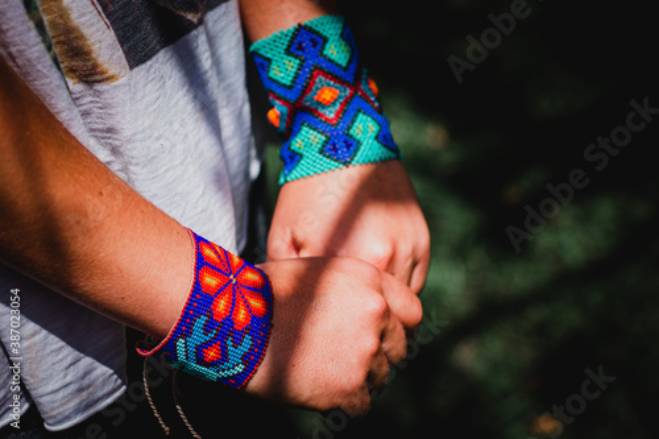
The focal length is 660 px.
Q1. camera to the point at (x=63, y=328) distance pls
A. 1 in B. 3 in C. 12 in D. 5 in
A1. C

Q2. is the beaded bracelet at (x=322, y=99) closer than 7 in to the camera
A. Yes B. No
A2. B

Q3. Give me the depth of the point at (x=261, y=32).
A. 10 in B. 15 in
A3. B

Q4. Estimate the distance between the camera and the point at (x=65, y=377).
A. 12 in B. 23 in
A4. A

Q5. Estimate the camera's range to the point at (x=390, y=259).
A. 14 in B. 8 in
A5. A

Q6. Checking: how far is the point at (x=65, y=377) from the beaded bracelet at (x=322, y=99)?
A. 12 in B. 8 in C. 20 in D. 5 in
A6. B

Q7. How distant is the point at (x=390, y=259) from the point at (x=63, y=328)?
A. 7 in B. 4 in
A7. A

